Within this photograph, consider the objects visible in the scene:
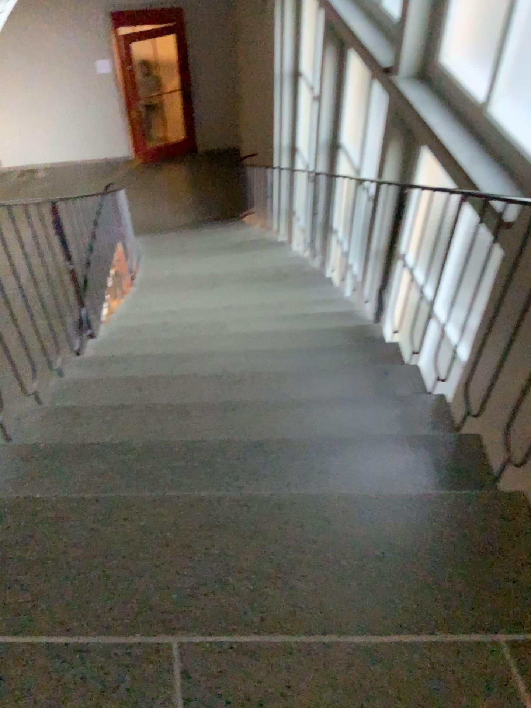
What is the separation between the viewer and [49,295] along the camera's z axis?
294cm

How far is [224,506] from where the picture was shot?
1.57 m

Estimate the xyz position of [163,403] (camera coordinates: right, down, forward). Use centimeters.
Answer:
(-40, 22, 232)

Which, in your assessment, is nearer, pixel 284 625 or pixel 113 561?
pixel 284 625

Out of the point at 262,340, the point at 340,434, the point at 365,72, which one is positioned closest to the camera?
the point at 340,434

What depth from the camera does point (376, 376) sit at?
256 cm

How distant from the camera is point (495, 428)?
2.55 metres

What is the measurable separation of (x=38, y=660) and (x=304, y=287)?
3422 millimetres

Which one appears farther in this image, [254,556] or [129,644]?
[254,556]

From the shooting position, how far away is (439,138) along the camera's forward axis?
3.03 metres

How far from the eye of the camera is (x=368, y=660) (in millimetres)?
1297

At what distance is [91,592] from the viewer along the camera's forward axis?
55.3 inches

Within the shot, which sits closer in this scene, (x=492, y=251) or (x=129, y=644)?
(x=129, y=644)

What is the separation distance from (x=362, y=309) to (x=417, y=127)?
109 centimetres

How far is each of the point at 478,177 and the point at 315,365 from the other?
1.16 meters

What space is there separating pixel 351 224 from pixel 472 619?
3175 mm

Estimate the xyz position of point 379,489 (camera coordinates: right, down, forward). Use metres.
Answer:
(0.33, 0.41, 1.70)

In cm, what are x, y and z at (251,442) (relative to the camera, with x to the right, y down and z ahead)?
(-4, 32, 198)

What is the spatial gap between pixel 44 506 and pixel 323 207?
3.51 meters

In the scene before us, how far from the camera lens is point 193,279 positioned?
480 cm

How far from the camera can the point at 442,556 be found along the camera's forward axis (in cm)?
147

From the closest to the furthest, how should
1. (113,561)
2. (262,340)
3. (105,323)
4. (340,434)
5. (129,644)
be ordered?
(129,644) → (113,561) → (340,434) → (262,340) → (105,323)

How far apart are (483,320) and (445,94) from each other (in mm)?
1505
